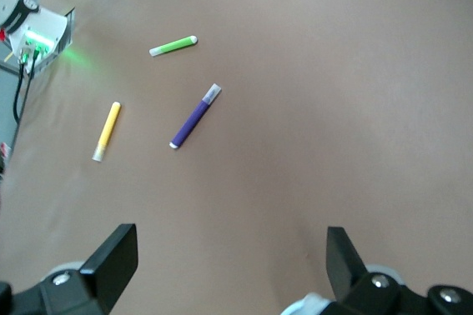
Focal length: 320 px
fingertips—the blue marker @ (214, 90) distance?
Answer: 15.9 inches
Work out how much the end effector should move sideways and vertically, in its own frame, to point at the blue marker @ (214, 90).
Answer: 2.2 inches left, then 2.3 inches up
